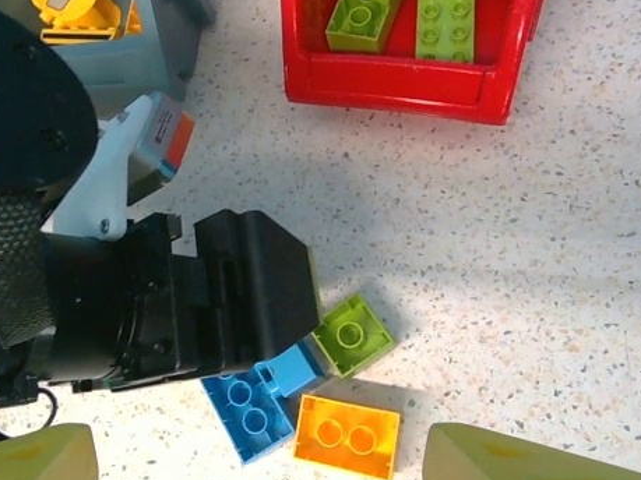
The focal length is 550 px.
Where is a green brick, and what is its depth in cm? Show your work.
Location: (446, 14)
Edge pixels: (418, 20), (474, 20)
Apparent size = 474 - 418 = 56 px
Real size ≈ 3.1 cm
Distance = focal length × real size / apparent size = 550 × 3.1 / 56 = 30.4 cm
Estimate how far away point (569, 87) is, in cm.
29.5
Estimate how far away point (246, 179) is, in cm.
34.1
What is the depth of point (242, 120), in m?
0.35
